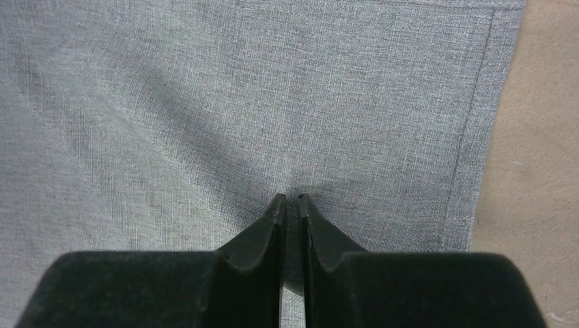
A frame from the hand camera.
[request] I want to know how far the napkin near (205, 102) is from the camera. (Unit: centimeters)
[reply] ~15.8 cm
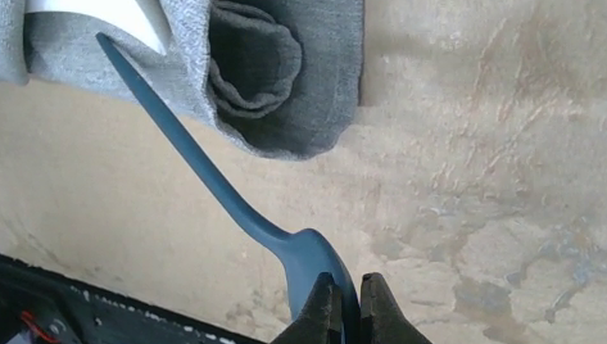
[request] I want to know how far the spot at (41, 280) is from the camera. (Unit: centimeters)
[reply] ~47.9 cm
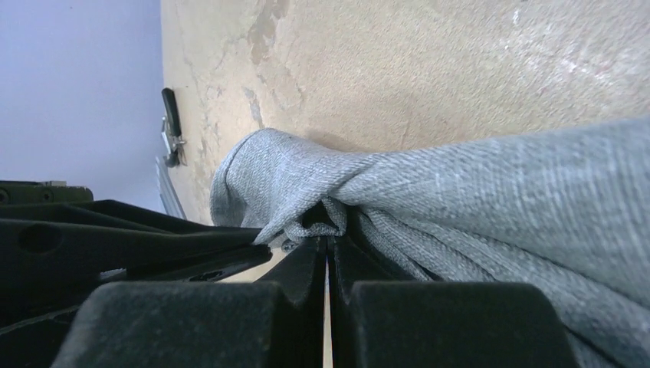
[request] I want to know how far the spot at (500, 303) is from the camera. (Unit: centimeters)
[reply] ~3.3 cm
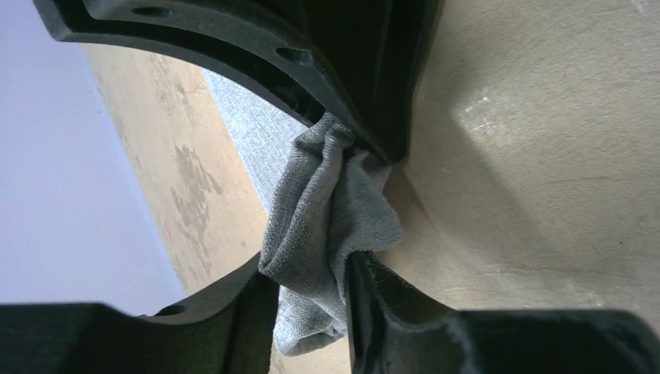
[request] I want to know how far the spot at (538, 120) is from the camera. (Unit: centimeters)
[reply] ~11.1 cm
